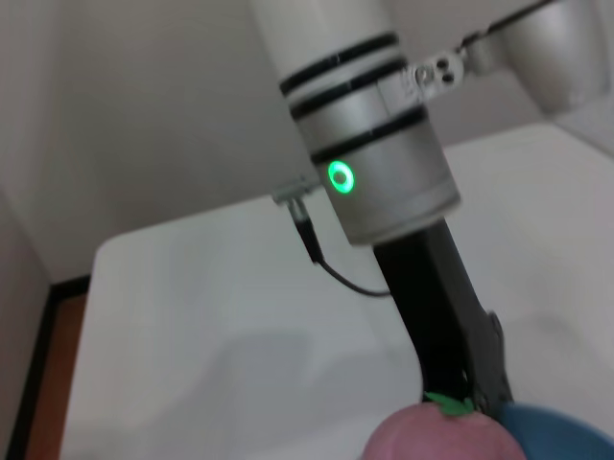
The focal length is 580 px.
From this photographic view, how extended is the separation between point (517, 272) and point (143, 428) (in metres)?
0.341

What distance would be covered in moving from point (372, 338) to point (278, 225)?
22.4 centimetres

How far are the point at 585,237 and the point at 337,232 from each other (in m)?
0.243

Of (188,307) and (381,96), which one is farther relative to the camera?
(188,307)

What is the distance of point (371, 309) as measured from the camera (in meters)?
0.515

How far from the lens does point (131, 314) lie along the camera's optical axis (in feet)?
1.878

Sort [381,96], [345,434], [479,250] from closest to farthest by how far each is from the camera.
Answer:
[381,96] → [345,434] → [479,250]

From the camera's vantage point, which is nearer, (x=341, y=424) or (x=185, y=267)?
(x=341, y=424)

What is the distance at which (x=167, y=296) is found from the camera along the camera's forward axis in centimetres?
58.7

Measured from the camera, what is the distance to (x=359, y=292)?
534 mm

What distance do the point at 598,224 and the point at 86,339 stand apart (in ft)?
1.639

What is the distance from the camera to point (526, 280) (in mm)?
514

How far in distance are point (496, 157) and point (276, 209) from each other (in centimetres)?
27.3

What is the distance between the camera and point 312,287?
1.827ft

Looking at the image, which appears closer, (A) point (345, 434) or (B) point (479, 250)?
(A) point (345, 434)

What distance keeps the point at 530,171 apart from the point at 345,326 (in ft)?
1.025

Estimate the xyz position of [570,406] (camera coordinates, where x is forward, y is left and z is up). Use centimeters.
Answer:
(39.7, -17.4, -11.9)

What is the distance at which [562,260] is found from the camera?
0.527 m

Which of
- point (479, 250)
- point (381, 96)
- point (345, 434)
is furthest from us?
point (479, 250)

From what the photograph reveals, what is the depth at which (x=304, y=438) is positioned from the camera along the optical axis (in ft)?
1.347

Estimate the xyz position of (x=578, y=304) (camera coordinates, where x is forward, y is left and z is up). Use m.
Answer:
(0.477, -0.215, -0.059)

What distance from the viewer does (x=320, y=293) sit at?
54.6 cm

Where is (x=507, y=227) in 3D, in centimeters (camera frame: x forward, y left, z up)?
(58.4, -19.4, 0.4)
